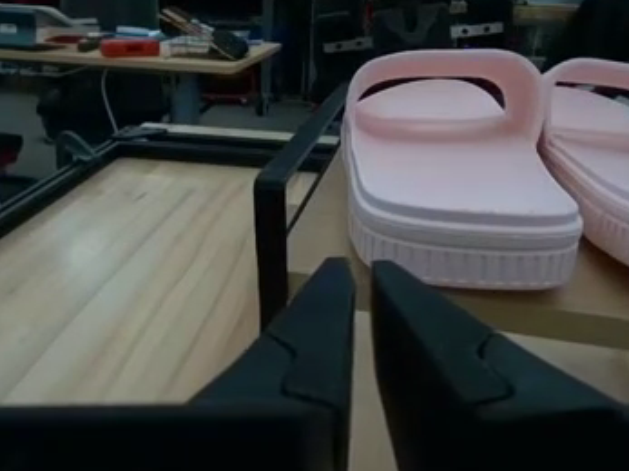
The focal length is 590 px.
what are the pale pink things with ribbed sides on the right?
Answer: They look like a pair of slide sandals.
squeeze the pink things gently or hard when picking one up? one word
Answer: Gently
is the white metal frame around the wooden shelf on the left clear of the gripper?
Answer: That frame is black, not white.
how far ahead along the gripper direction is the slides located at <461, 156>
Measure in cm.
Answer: 13.8
